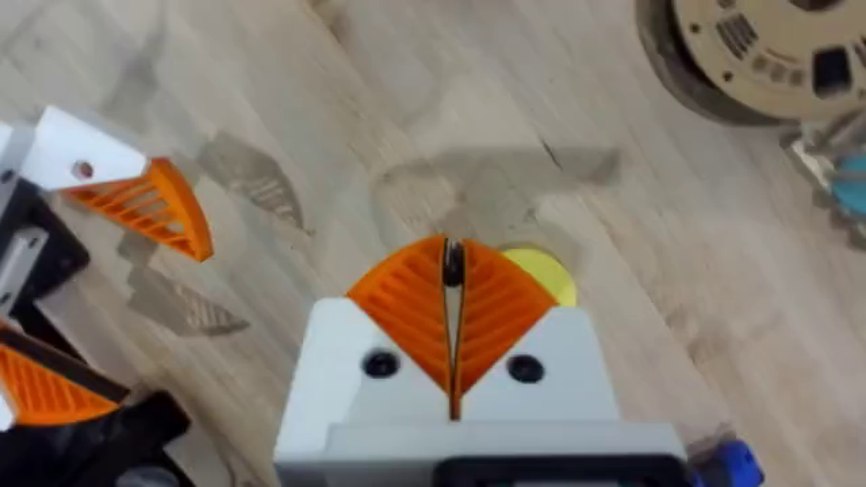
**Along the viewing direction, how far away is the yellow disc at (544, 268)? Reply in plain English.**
That's 42.5 centimeters.

